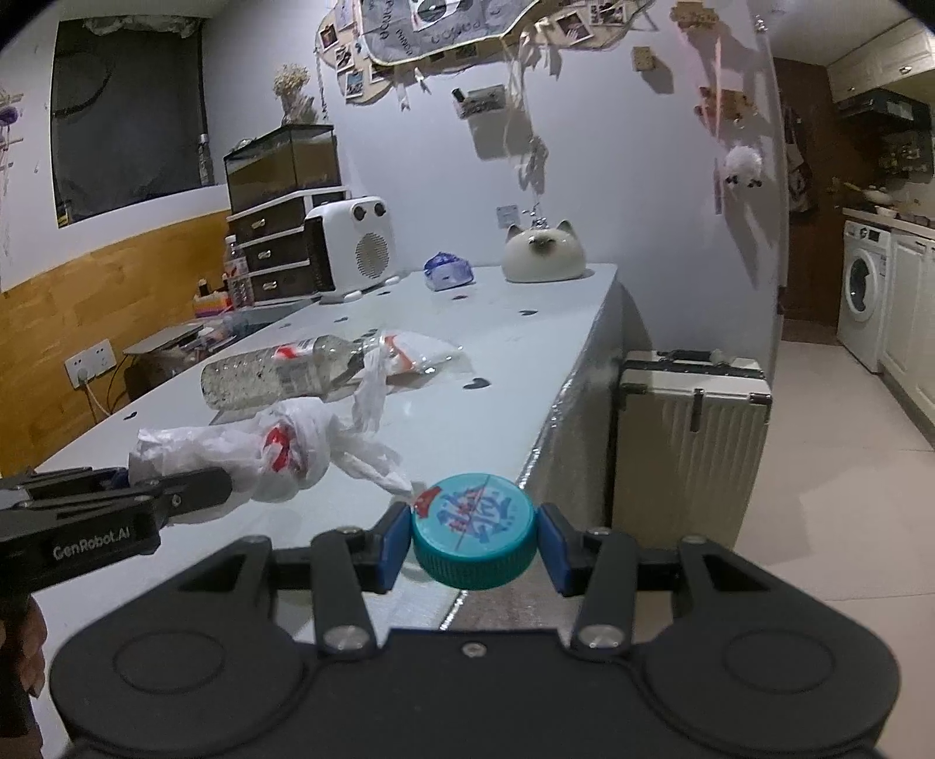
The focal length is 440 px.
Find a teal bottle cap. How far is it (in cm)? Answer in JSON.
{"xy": [472, 523], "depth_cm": 12.4}
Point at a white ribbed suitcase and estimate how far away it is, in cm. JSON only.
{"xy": [693, 420], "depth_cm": 82.5}
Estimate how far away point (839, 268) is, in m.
2.091
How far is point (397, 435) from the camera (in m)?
0.382
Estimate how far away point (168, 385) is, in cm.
64.1
